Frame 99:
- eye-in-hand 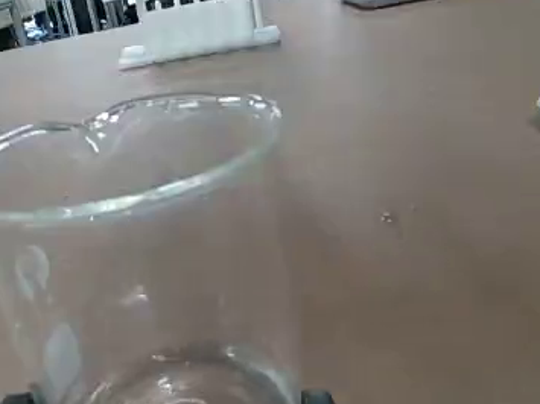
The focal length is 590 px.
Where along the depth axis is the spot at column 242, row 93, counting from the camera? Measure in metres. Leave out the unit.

0.565

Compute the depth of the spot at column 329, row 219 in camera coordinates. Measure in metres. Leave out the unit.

0.299

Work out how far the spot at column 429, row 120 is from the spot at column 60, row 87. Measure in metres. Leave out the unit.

0.518

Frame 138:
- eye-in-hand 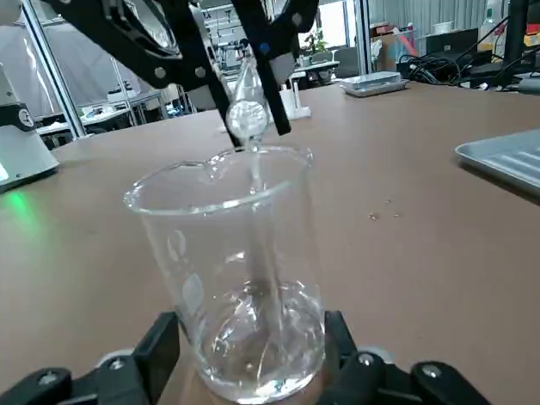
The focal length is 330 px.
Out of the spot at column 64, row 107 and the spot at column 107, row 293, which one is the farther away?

spot at column 64, row 107

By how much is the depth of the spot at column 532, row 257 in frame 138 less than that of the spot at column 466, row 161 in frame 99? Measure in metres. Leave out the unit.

0.142

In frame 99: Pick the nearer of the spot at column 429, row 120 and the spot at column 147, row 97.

spot at column 429, row 120

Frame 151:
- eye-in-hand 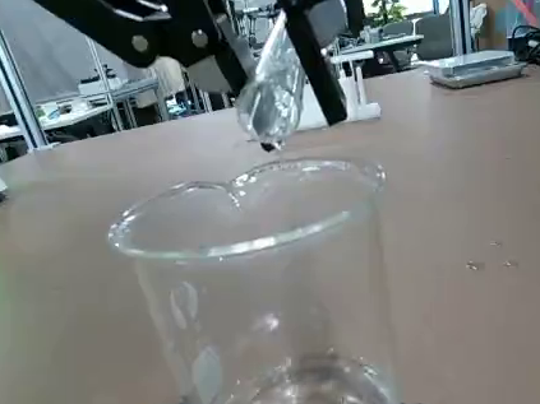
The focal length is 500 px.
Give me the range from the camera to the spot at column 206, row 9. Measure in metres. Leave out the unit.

0.221

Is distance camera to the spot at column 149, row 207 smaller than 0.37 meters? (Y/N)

Y.

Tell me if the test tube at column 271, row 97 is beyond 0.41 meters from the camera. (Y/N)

N.

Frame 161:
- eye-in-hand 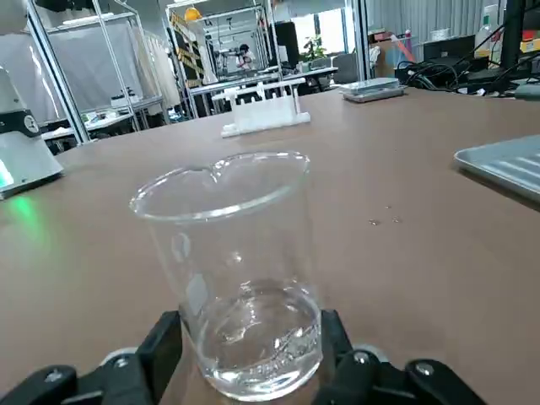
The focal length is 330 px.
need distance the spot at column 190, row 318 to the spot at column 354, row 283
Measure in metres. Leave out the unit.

0.112

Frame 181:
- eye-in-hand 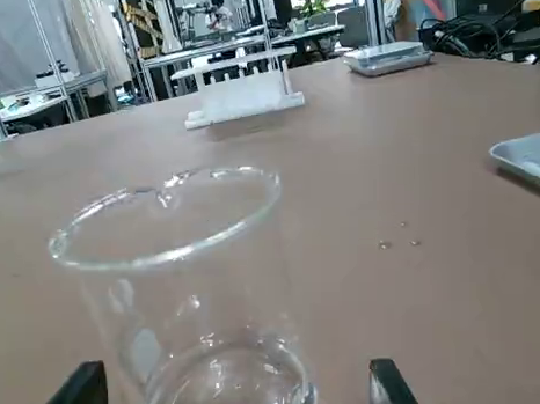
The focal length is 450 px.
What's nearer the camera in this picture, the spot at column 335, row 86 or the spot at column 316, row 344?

spot at column 316, row 344

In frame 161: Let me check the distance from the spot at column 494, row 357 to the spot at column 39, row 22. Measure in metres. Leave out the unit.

1.510

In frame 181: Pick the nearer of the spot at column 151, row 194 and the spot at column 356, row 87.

spot at column 151, row 194

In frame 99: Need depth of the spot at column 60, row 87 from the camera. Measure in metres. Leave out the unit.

0.749

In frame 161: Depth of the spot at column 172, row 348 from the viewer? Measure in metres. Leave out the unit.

0.132

